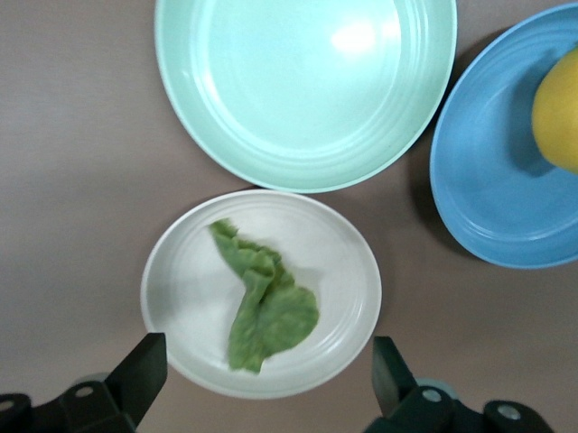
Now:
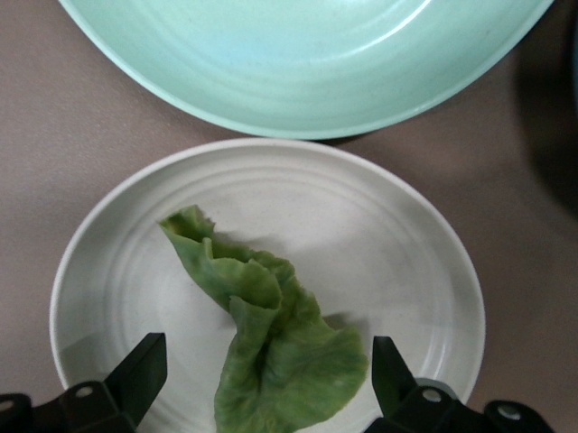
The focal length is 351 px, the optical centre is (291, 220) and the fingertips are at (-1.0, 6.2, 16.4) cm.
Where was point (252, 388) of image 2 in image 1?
[252, 322]
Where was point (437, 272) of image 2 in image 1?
[359, 265]
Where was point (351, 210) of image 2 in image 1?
[316, 227]
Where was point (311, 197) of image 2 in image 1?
[294, 218]
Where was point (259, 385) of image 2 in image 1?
[257, 321]
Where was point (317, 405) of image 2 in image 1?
[287, 338]
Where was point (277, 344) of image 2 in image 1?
[269, 298]
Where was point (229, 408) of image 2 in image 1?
[239, 332]
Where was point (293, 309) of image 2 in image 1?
[280, 279]
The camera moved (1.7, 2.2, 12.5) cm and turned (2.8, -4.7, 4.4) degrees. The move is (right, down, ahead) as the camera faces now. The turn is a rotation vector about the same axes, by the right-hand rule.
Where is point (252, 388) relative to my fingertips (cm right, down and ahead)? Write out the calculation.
Match in image 1: (252, 322)
Lens distortion: small
Without the rotation = (252, 322) rotated by (-2.8, 4.7, -4.4) degrees = (289, 342)
Shift in y = 342 - 388 = -46 px
Pixels from centre = 342 - 220 = 122 px
Depth = (focal length × move down - pixels from centre × move ahead) / shift = (351 × 2.2 - 122 × 12.5) / (-46) = (772.2 - 1525) / (-46) = -752.8 / (-46) = 16.4 cm
Right of the camera = (x - centre x) × depth / focal length = (252 - 291) × 16.4 / 351 = -1.8 cm
Down from the camera = (y - centre y) × depth / focal length = (388 - 220) × 16.4 / 351 = 7.8 cm
Offset = (right, down, depth) - fingertips = (-1.8, 7.8, 16.4) - (-1.0, 6.2, 16.4) = (-0.8, 1.6, 0.0) cm
Between the fingers? maybe
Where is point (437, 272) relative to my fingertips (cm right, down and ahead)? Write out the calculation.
Match in image 1: (359, 265)
Lens distortion: small
Without the rotation = (359, 265) rotated by (-2.8, 4.7, -4.4) degrees = (394, 277)
Shift in x = 394 - 437 = -43 px
Pixels from centre = 394 - 291 = 103 px
Depth = (focal length × move right - pixels from centre × move ahead) / shift = (351 × 1.7 - 103 × 12.5) / (-43) = (596.7 - 1287.5) / (-43) = -690.8 / (-43) = 16.1 cm
Right of the camera = (x - centre x) × depth / focal length = (437 - 291) × 16.1 / 351 = 6.7 cm
Down from the camera = (y - centre y) × depth / focal length = (272 - 220) × 16.1 / 351 = 2.4 cm
Offset = (right, down, depth) - fingertips = (6.7, 2.4, 16.1) - (-1.0, 6.2, 16.4) = (7.7, -3.8, -0.3) cm
Between the fingers? no
